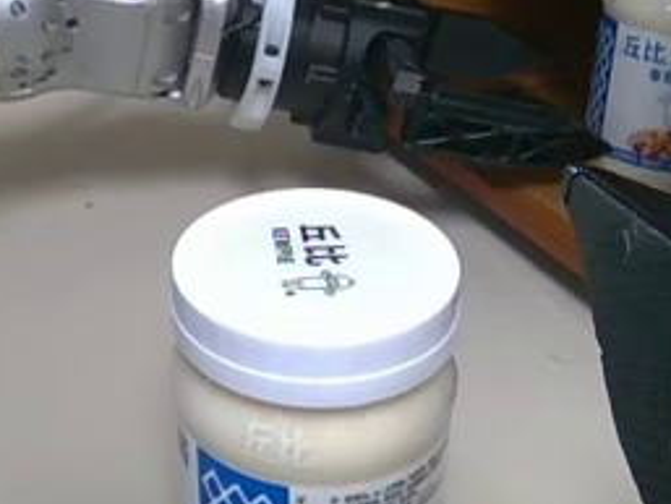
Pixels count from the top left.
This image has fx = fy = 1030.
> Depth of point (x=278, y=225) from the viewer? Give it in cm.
21.6
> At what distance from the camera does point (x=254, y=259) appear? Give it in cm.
20.5
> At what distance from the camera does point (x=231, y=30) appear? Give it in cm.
34.5
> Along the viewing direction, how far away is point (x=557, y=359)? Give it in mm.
332
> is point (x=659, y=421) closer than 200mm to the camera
Yes
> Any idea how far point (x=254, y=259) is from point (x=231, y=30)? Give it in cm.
16.1
